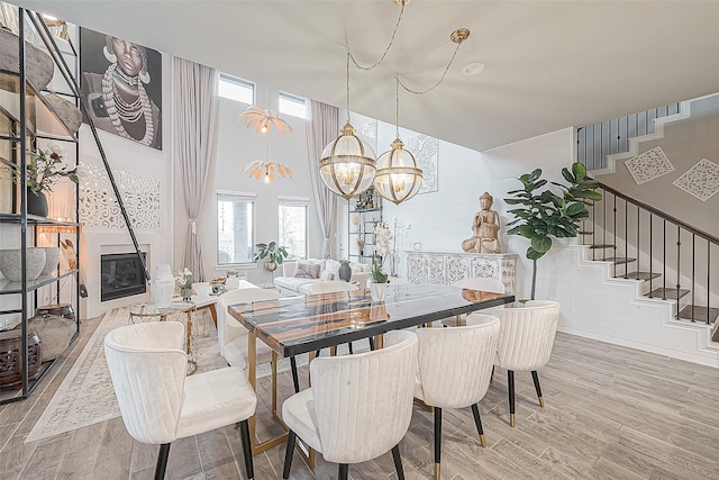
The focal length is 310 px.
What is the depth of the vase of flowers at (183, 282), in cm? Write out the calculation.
Endpoints: (183, 268), (187, 301)
Physical size ≈ 34.8 cm
Size in pixels = √((187 - 183)² + (301 - 268)²) = 33 px
Distance from the camera = focal length × physical size / size in pixels = 310 × 34.8 / 33 = 326.9 cm
